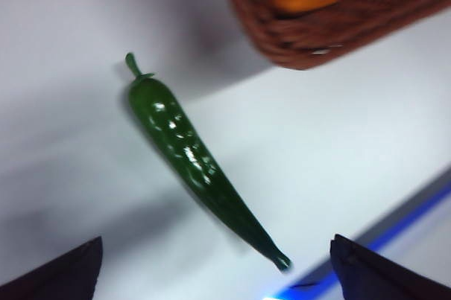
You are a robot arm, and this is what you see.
**How much further along its pointing direction must the tool tip go to reach the level of the cucumber located at (198, 164)?**
10.5 cm

**Looking at the image, does the cucumber located at (198, 164) sit to the right of the end effector? Reply YES or NO.**
NO

